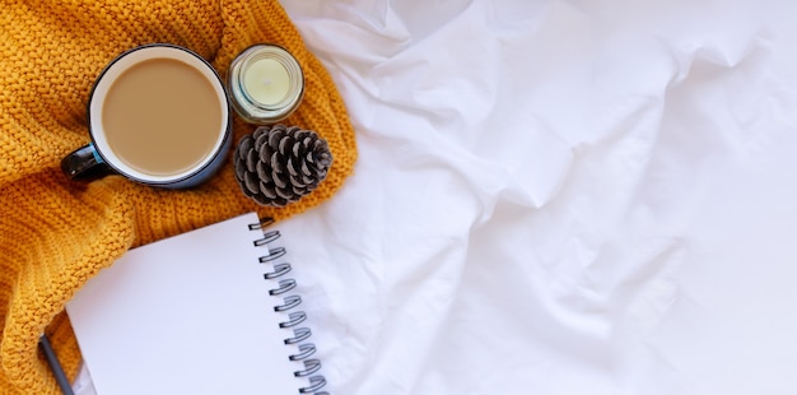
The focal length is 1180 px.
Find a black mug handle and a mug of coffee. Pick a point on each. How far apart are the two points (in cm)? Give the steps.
Black mug handle: at (84, 163), depth ≈ 73.3 cm
Mug of coffee: at (155, 120), depth ≈ 74.7 cm
Difference across the image ≈ 5.0 cm
Depth difference = 74.7 − 73.3 = 1.4 cm
Total distance = √(difference across the image² + depth difference²) = √(5.0² + 1.4²) = 5.2 cm
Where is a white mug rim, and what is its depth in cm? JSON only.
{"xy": [126, 65], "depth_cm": 73.9}
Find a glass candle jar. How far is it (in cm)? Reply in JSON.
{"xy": [265, 84], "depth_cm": 77.1}
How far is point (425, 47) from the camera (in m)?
0.795
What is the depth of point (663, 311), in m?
0.809
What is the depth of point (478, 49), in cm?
79.7
